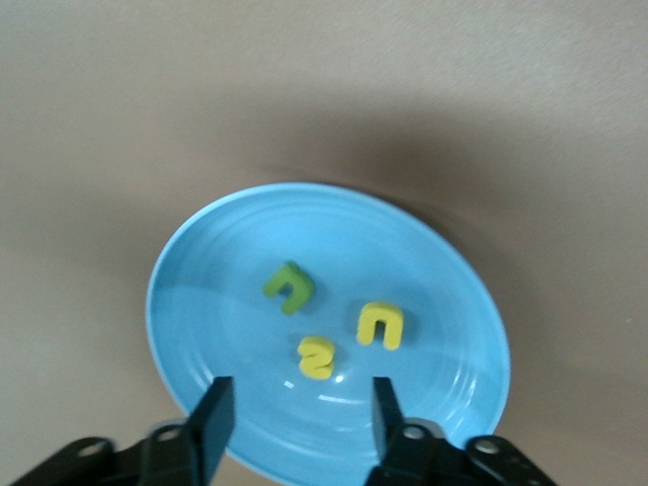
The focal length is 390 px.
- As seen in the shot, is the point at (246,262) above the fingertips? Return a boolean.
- True.
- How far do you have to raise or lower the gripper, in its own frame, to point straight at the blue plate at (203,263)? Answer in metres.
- 0.049 m up.
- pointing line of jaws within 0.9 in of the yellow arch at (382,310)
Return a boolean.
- False
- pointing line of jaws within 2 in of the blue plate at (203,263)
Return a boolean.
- False
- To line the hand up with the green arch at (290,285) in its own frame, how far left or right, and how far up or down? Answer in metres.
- 0.010 m left and 0.037 m up.
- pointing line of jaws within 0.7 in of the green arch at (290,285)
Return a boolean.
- False
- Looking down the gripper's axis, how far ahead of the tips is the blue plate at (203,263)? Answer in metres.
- Roughly 0.055 m.
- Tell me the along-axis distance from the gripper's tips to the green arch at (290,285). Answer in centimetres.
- Roughly 5.3 cm.
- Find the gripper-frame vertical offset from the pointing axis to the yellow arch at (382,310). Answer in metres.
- 0.027 m up.
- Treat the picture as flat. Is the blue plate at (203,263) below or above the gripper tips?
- Above.
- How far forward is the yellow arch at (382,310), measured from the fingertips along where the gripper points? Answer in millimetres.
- Roughly 40 mm.
